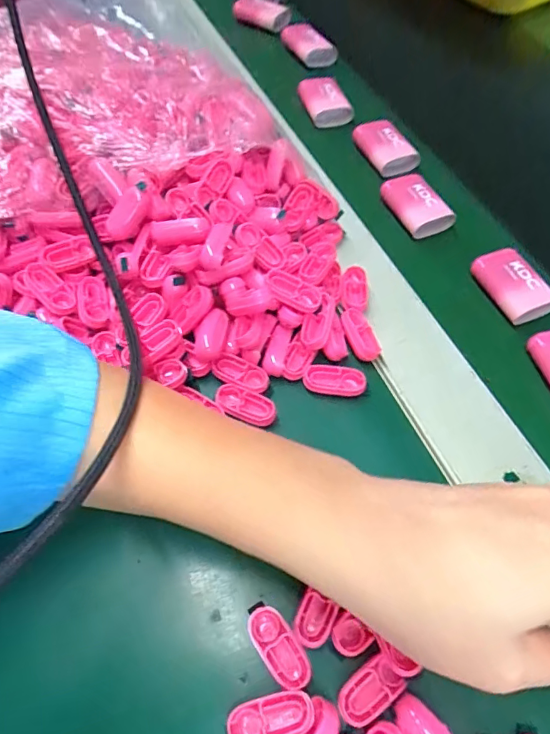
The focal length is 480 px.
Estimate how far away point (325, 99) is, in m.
0.41
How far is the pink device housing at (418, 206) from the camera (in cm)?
35.0
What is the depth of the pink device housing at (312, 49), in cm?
48.5
